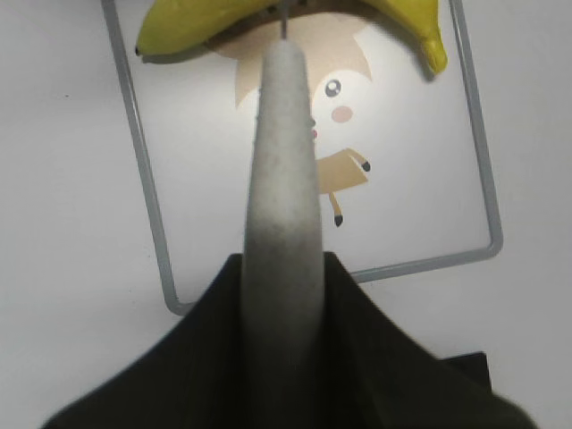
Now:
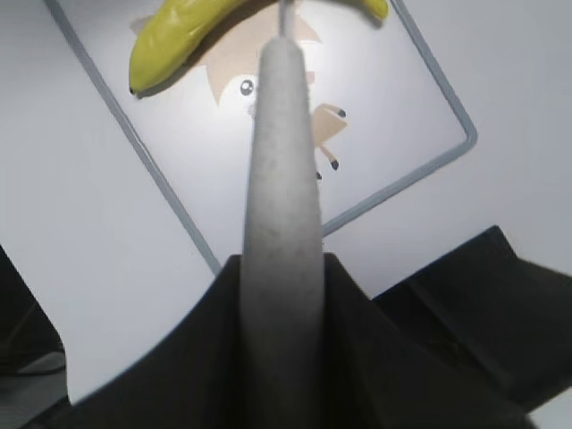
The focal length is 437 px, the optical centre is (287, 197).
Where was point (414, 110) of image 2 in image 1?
[445, 194]
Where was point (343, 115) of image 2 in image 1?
[367, 169]
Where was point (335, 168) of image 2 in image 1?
[338, 224]
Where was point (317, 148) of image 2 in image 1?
[326, 194]
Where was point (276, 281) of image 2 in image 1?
moved
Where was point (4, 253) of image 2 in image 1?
out of view
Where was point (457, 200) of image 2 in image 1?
[454, 306]
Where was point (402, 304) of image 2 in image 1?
hidden
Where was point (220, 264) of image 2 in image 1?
[175, 280]
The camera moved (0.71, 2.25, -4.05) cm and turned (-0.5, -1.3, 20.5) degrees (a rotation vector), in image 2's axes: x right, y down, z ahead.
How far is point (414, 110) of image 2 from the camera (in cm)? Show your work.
Same point in image 1: (445, 194)
Lens distortion: small
Without the rotation = (445, 194) rotated by (0.5, 1.3, -20.5) degrees = (444, 133)
Shift in x = 444 - 414 = 30 px
Pixels from centre = 444 - 287 = 157 px
Depth = (focal length * move right - pixels from centre * move ahead) / shift = (437 * 0.71 - 157 * (-4.05)) / 30 = (310.27 - (-635.85)) / 30 = 946.12 / 30 = 31.5 cm
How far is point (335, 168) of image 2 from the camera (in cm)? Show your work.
Same point in image 1: (338, 224)
Lens distortion: small
Without the rotation = (338, 224) rotated by (0.5, 1.3, -20.5) degrees = (353, 199)
Shift in y = 199 - 168 = 31 px
Pixels from centre = 199 - 197 = 2 px
Depth = (focal length * move down - pixels from centre * move ahead) / shift = (437 * 2.25 - 2 * (-4.05)) / 31 = (983.25 - (-8.1)) / 31 = 991.35 / 31 = 32.0 cm
